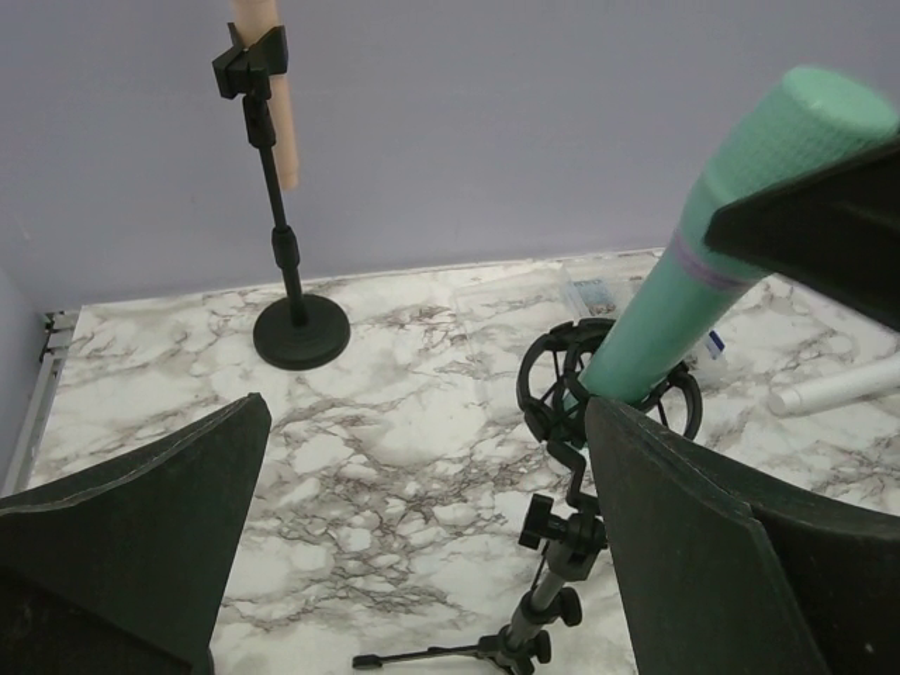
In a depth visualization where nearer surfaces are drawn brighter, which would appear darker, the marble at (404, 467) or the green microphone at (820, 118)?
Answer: the marble
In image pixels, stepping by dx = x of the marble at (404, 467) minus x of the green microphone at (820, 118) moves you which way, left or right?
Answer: left
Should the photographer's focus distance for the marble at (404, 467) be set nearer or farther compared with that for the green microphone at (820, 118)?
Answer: farther
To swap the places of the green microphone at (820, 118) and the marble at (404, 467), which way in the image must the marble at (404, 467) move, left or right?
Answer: right
